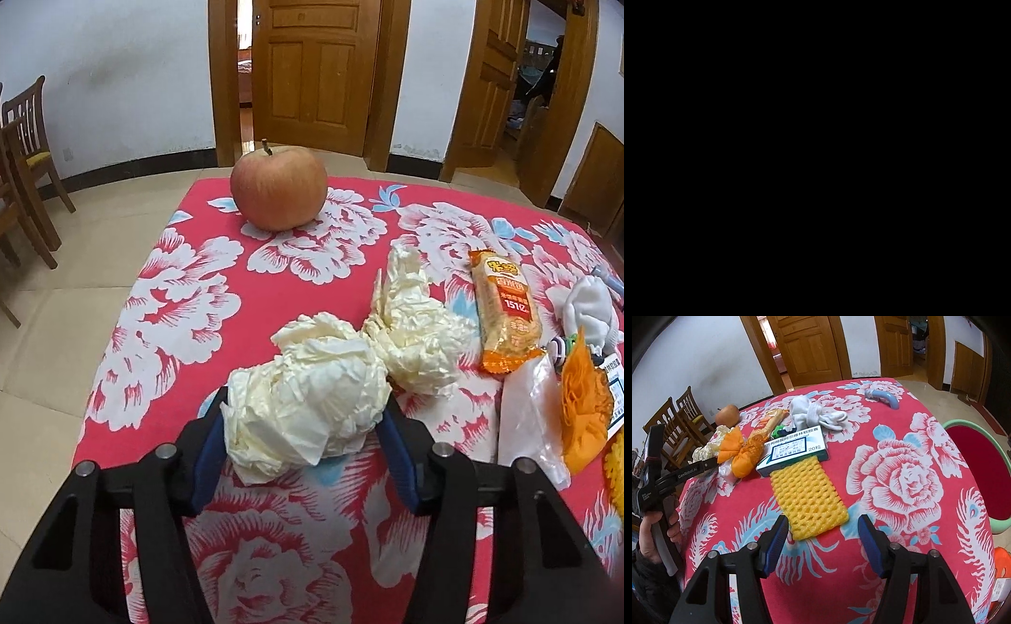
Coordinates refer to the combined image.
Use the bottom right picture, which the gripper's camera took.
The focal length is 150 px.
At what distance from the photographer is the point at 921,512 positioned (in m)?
0.11

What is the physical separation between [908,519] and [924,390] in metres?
2.04

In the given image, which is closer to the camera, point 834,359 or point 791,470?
point 791,470

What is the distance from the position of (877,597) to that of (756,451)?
0.652 ft

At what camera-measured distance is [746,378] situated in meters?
1.29

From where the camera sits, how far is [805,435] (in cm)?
17.9

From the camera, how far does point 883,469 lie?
5.90 inches

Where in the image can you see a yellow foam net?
[807,498]

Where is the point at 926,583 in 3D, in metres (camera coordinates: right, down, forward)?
(0.055, 0.054, 0.047)

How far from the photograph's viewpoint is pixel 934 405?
103.8 cm

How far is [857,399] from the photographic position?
24.6 cm

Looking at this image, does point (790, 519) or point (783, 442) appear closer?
point (790, 519)

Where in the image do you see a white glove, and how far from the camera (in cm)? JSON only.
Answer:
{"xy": [814, 415], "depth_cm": 18.4}

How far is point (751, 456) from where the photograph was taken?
161 mm

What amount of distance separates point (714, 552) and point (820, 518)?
0.286 feet

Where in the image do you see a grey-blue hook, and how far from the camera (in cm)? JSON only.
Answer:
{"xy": [885, 395], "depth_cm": 20.4}

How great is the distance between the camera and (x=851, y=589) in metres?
0.09

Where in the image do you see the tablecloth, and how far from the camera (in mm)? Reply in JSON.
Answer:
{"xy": [904, 482], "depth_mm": 136}

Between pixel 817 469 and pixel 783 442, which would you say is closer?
pixel 817 469

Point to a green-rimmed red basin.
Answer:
[982, 470]

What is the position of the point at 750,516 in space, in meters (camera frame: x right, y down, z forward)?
(-0.084, 0.042, 0.153)

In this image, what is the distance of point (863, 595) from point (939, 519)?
0.10 m

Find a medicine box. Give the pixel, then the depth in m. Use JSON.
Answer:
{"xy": [795, 451], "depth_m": 0.166}
